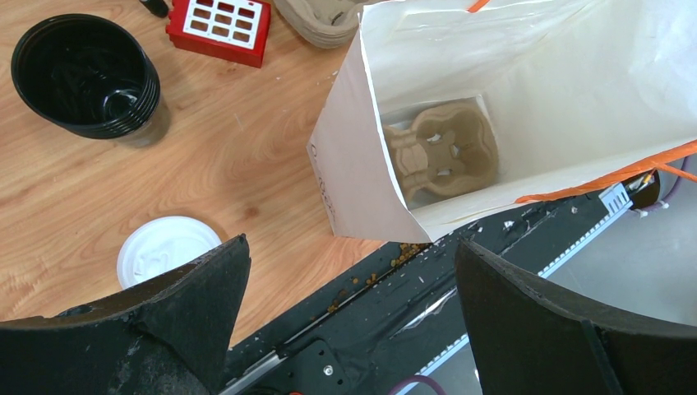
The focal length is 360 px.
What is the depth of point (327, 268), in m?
0.416
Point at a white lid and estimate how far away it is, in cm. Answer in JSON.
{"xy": [173, 239], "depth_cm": 35.6}
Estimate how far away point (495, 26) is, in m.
0.227
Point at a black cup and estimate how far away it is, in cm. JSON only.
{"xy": [85, 78], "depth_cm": 31.6}
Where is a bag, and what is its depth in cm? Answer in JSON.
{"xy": [574, 69], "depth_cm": 28.9}
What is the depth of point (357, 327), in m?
0.418
